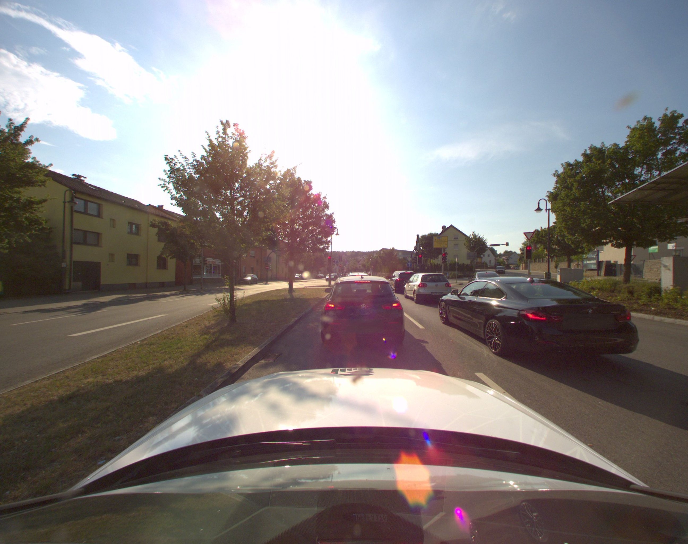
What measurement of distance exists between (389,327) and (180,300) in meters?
15.4

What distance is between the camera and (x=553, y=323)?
13.0 feet

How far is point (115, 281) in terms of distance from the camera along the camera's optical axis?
2091cm

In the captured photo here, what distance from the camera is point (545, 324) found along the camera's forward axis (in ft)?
12.6

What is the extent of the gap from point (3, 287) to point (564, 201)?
3070 centimetres

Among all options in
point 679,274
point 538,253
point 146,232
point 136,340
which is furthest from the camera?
point 538,253

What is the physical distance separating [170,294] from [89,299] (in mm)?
5012

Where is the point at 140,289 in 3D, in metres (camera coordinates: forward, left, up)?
(23.08, 18.66, -1.68)

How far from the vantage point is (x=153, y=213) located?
24.9m

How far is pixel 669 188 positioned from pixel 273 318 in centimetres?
1482

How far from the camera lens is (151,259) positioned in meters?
24.7

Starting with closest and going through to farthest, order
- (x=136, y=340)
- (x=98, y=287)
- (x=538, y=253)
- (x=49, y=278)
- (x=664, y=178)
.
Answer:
(x=136, y=340), (x=664, y=178), (x=49, y=278), (x=98, y=287), (x=538, y=253)

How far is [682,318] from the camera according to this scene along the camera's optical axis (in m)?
6.97

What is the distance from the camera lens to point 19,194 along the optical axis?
482 inches

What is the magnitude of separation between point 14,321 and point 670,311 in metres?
21.0

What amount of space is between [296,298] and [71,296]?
50.7 feet

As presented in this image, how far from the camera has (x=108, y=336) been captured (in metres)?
6.36

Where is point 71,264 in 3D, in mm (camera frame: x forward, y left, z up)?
(17563, 18911, 422)

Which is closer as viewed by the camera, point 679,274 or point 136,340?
point 136,340

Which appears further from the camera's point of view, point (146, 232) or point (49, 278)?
point (146, 232)

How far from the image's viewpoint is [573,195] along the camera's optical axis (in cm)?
1447

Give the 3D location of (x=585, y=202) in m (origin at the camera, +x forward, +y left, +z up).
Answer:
(12.13, -11.16, 3.15)

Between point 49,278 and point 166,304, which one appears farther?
point 49,278
